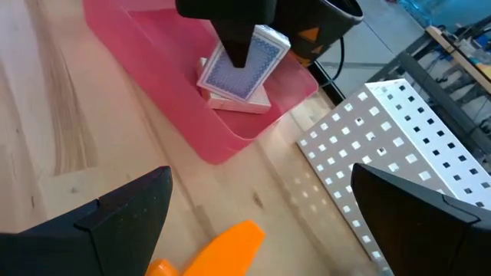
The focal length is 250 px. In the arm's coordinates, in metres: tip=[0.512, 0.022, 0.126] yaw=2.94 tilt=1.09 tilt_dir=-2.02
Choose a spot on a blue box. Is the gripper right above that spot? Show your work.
Blue box: pixel (247, 68)
Spot straight below the gripper: (186, 252)
Gap right in the image ~ 0.022 m
Gap up in the image ~ 0.175 m
Image right, in the arm's axes = (cos(yaw), sin(yaw)) = (cos(2.94), sin(2.94)) = (-0.980, 0.200)
Image up, in the arm's axes = (-sin(yaw), cos(yaw)) = (-0.200, -0.980)
Move = gap right * image right + gap up * image up = 0.022 * (-0.980, 0.200) + 0.175 * (-0.200, -0.980) = (-0.057, -0.167) m
Target = tip + move = (0.512, 0.022) + (-0.057, -0.167) = (0.455, -0.145) m
Length of the move = sqrt((-0.057)**2 + (-0.167)**2) = 0.176 m
Lined up (within 0.02 m)? 0.176 >= 0.02, so no
